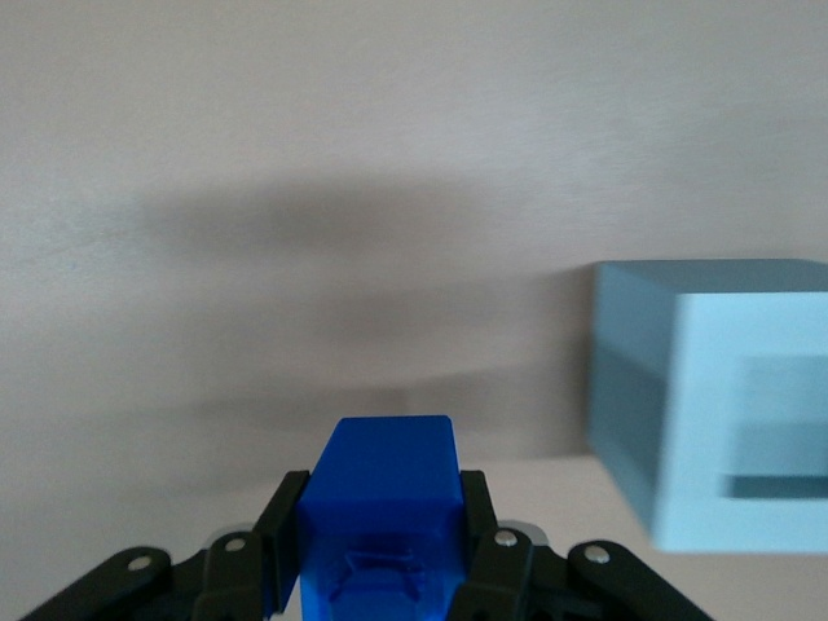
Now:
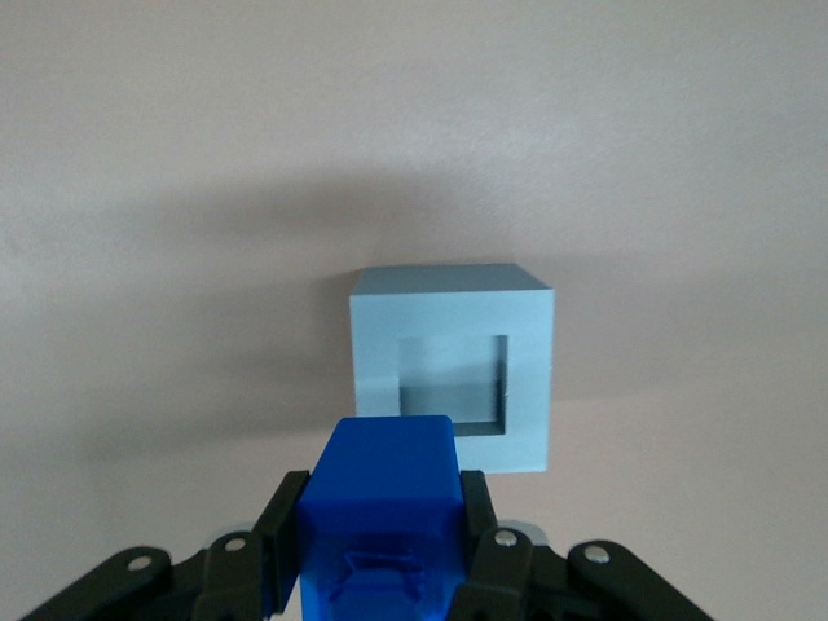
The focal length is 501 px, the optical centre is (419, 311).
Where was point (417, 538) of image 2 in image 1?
moved
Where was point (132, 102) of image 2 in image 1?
[318, 42]
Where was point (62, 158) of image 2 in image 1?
[223, 115]
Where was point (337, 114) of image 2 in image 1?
[584, 61]
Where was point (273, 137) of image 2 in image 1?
[498, 90]
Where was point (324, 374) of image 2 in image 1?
[531, 401]
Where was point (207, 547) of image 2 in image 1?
on the gripper
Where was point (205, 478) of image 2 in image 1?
hidden
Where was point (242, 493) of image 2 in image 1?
hidden
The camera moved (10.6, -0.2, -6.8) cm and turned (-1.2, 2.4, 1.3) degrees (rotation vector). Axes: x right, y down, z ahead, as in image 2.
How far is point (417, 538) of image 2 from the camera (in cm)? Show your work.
In image 1: it moved, so can't triangulate
Depth by eye ≈ 12.8 cm
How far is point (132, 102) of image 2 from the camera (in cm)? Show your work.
In image 1: (318, 42)
Lens distortion: small
Corrected for the turn = (318, 42) rotated by (1.2, -2.4, -1.3) degrees = (288, 28)
Shift in x = 288 - 132 = 156 px
Pixels from centre = 288 - 419 = -131 px
Depth = (focal length · move right - pixels from centre · move ahead) / shift = (501 · 10.6 - (-131) · (-6.8)) / 156 = (5310.6 - 890.8) / 156 = 4419.8 / 156 = 28.3 cm
